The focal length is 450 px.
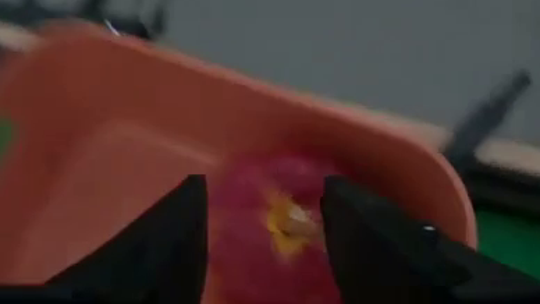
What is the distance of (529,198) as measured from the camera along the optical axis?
0.239 metres

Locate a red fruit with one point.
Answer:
(286, 228)

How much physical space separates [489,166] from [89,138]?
213 mm

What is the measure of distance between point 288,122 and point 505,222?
0.132 m

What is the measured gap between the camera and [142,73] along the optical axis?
0.203 metres

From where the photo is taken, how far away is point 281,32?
1255 mm

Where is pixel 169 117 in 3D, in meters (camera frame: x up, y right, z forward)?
(0.018, -0.053, 0.233)

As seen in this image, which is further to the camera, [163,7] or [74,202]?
[163,7]

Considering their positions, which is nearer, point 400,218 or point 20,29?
point 400,218

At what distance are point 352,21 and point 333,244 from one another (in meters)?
1.245

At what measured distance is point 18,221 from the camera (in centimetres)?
22.6

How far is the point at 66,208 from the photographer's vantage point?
243 millimetres

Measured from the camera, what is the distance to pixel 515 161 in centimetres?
24.3

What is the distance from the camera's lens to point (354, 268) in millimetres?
90

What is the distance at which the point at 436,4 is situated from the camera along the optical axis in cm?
128.3

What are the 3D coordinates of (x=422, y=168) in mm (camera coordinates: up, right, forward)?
(-6, 57, 177)

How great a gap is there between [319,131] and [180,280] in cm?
12.3

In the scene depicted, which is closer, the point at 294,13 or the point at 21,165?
the point at 21,165
